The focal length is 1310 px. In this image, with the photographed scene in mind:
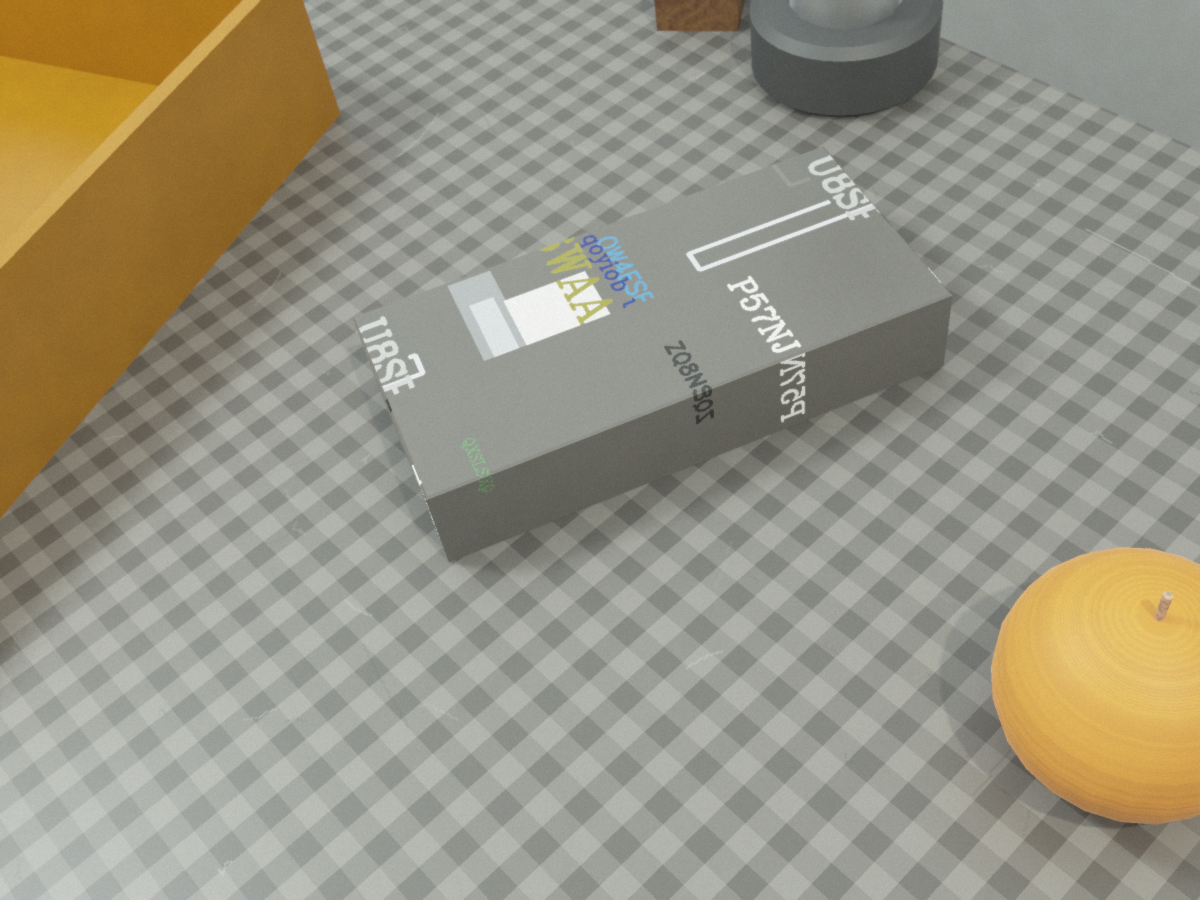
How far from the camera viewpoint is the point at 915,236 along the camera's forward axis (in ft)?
1.69

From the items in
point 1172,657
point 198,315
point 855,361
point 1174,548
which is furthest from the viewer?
point 198,315

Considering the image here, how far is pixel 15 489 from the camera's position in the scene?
1.579ft

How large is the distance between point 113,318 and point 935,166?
1.095ft

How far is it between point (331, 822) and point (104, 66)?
42.5 centimetres

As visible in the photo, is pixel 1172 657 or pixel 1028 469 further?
pixel 1028 469

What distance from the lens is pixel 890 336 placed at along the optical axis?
17.53 inches

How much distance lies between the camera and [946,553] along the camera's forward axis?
421 mm

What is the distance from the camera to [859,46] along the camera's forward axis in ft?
1.76

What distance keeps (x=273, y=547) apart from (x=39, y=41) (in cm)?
34.7

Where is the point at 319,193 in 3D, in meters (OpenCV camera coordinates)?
(-0.123, -0.113, 0.575)

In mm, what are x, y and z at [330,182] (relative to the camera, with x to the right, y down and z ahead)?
(-119, -118, 579)

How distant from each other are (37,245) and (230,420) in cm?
9.1

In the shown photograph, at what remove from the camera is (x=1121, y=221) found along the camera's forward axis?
505 millimetres

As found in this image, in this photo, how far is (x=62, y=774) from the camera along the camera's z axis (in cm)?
40.9

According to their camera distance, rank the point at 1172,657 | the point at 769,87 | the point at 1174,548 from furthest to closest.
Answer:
the point at 769,87 > the point at 1174,548 > the point at 1172,657

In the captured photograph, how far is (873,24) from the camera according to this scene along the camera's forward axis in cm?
54.5

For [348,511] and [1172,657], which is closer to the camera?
[1172,657]

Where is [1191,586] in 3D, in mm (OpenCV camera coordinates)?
(149, 34, 330)

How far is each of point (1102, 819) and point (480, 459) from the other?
0.21m

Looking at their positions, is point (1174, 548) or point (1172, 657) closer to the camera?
point (1172, 657)

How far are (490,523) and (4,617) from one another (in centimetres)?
17.2

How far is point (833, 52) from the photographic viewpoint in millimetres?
539
